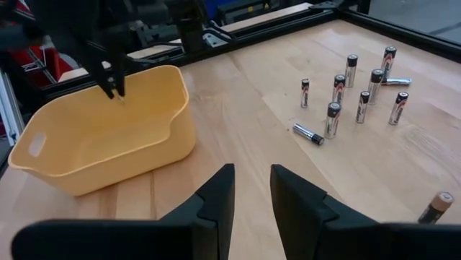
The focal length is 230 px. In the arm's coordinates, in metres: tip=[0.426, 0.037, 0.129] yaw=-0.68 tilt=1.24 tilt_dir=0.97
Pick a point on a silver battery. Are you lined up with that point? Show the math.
Silver battery: pixel (305, 82)
Spot straight below the gripper: below the picture
Offset right in the picture ≈ 0.071 m
Offset up in the picture ≈ 0.217 m
Picture right, in the arm's axes = (cos(yaw), sin(yaw)) = (cos(-0.68), sin(-0.68)) = (0.778, -0.629)
Picture up, in the arm's axes = (-sin(yaw), cos(yaw)) = (0.629, 0.778)
Move = offset right × picture right + offset up × picture up = 0.071 × (0.778, -0.629) + 0.217 × (0.629, 0.778) = (0.192, 0.124) m
Target = tip + move = (0.426, 0.037) + (0.192, 0.124) = (0.618, 0.161) m
Distance to move = √(0.192² + 0.124²) = 0.229 m
Lined up (within 0.02 m)? 0.229 ≥ 0.02, so no
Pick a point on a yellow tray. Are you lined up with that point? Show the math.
Yellow tray: pixel (95, 140)
Spot straight below the gripper: below the picture
Offset right in the picture ≈ -0.263 m
Offset up in the picture ≈ 0.206 m
Picture right, in the arm's axes = (cos(yaw), sin(yaw)) = (cos(-0.68), sin(-0.68)) = (0.778, -0.629)
Picture up, in the arm's axes = (-sin(yaw), cos(yaw)) = (0.629, 0.778)
Move = offset right × picture right + offset up × picture up = -0.263 × (0.778, -0.629) + 0.206 × (0.629, 0.778) = (-0.075, 0.326) m
Target = tip + move = (0.426, 0.037) + (-0.075, 0.326) = (0.351, 0.363) m
Distance to move = √((-0.075)² + 0.326²) = 0.335 m
Lined up (within 0.02 m)? 0.335 ≥ 0.02, so no
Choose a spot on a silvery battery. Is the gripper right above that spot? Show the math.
Silvery battery: pixel (333, 110)
Spot straight below the gripper: below the picture
Offset right in the picture ≈ 0.086 m
Offset up in the picture ≈ 0.144 m
Picture right, in the arm's axes = (cos(yaw), sin(yaw)) = (cos(-0.68), sin(-0.68)) = (0.778, -0.629)
Picture up, in the arm's axes = (-sin(yaw), cos(yaw)) = (0.629, 0.778)
Move = offset right × picture right + offset up × picture up = 0.086 × (0.778, -0.629) + 0.144 × (0.629, 0.778) = (0.157, 0.058) m
Target = tip + move = (0.426, 0.037) + (0.157, 0.058) = (0.583, 0.095) m
Distance to move = √(0.157² + 0.058²) = 0.167 m
Lined up (within 0.02 m)? 0.167 ≥ 0.02, so no
